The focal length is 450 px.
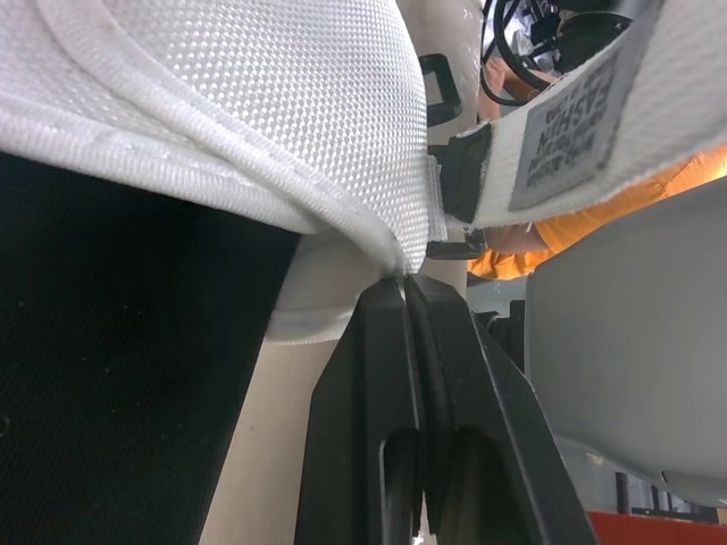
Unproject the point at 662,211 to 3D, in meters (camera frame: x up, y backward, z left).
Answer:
(0.043, -0.323, -0.216)

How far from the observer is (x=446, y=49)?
31.9cm

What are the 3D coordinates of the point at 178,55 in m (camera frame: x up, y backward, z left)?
(0.033, -0.067, 0.028)

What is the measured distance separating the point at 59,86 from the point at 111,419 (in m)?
0.064

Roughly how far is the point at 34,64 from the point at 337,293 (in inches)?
2.66

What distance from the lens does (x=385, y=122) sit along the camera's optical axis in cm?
10.0

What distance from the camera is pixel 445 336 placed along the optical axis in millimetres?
66

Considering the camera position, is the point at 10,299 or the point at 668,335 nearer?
the point at 10,299

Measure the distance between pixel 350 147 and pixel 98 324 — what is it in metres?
0.063

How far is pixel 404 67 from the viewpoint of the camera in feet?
0.364

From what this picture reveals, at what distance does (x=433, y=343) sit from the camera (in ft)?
0.215

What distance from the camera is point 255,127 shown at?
7.3 centimetres

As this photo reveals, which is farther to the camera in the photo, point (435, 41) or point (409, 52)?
point (435, 41)

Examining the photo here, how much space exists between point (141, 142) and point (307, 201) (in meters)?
0.027

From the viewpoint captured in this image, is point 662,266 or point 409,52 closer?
point 409,52

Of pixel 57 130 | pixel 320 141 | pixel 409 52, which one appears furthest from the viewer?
pixel 409 52

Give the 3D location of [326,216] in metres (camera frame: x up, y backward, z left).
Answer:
(0.010, -0.081, 0.007)

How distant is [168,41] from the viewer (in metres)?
0.066

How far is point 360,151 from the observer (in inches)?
3.57

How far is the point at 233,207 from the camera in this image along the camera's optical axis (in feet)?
0.234

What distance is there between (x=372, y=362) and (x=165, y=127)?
46 mm

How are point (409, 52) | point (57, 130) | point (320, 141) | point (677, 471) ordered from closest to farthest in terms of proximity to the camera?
point (57, 130), point (320, 141), point (409, 52), point (677, 471)

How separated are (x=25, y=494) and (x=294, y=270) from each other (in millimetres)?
69
